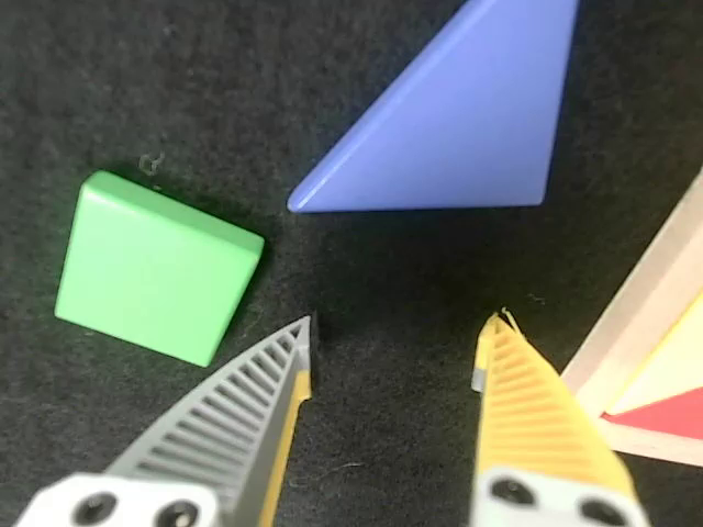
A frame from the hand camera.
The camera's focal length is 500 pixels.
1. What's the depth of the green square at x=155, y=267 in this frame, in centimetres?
I'd say 10.2 centimetres.
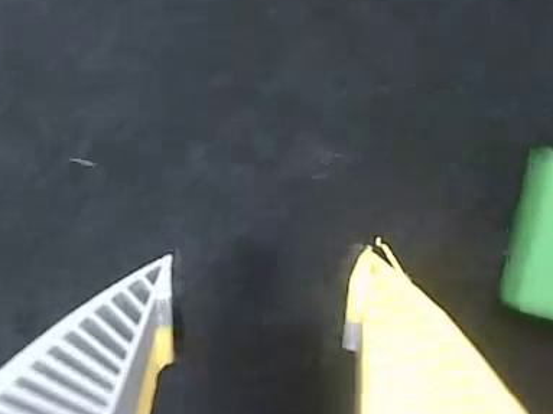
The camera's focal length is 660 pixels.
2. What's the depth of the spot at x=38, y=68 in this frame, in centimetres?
I'd say 14.3 centimetres.
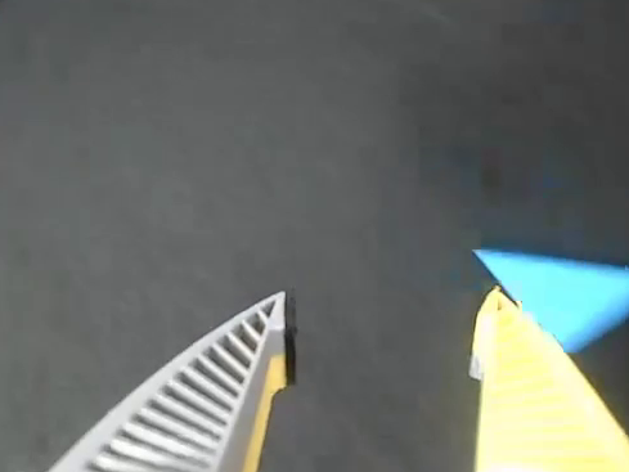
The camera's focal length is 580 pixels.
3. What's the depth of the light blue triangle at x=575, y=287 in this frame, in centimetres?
I'd say 16.2 centimetres.
